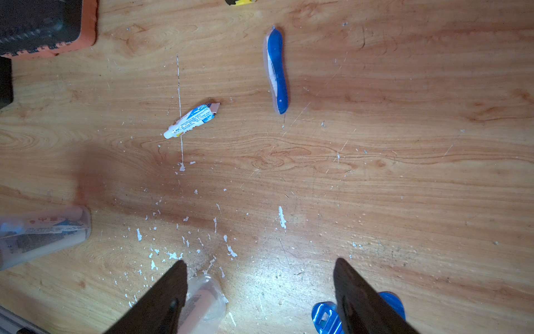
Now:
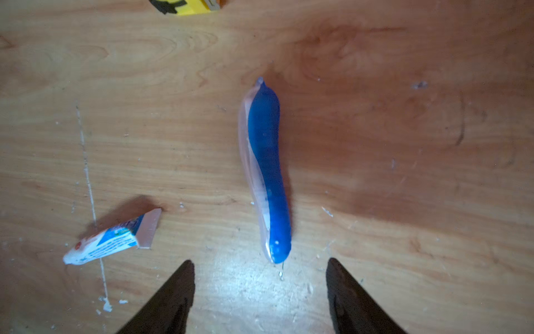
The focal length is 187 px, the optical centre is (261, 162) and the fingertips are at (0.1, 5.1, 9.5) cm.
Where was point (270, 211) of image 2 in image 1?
[277, 85]
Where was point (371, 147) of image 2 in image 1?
[325, 54]
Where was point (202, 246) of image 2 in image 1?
[241, 119]
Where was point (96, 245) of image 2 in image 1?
[186, 119]
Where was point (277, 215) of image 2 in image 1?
[281, 86]
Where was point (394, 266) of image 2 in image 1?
[339, 110]
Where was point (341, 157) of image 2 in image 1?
[311, 61]
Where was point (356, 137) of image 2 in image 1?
[318, 51]
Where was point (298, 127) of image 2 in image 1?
[292, 50]
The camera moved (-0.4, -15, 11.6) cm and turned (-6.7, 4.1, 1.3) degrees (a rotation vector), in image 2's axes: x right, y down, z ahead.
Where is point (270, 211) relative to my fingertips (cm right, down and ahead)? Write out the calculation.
Match in image 1: (277, 85)
Lens distortion: small, but non-square pixels can throw off triangulation
Depth by eye ≈ 11.5 cm
Right of the camera ≈ 0.5 cm
Down from the camera ≈ 2.8 cm
From the fingertips = (right, down, depth) - fingertips = (0.5, 2.8, 11.5) - (0.1, 5.1, 9.5) = (0.4, -2.3, 2.0) cm
Would the fingertips close on that exact spot? no
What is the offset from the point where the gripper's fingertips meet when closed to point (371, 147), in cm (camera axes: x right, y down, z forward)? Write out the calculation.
Match in image 1: (325, 54)
Lens distortion: small, but non-square pixels can throw off triangulation
Depth by eye ≈ 11.3 cm
Right of the camera = (x - centre x) × depth / focal length = (371 - 261) × 11.3 / 187 = 6.6 cm
Down from the camera = (y - centre y) × depth / focal length = (147 - 162) × 11.3 / 187 = -0.9 cm
From the fingertips = (right, down, depth) - fingertips = (6.6, -0.9, 11.3) - (0.1, 5.1, 9.5) = (6.5, -6.0, 1.8) cm
Would the fingertips close on that exact spot? no
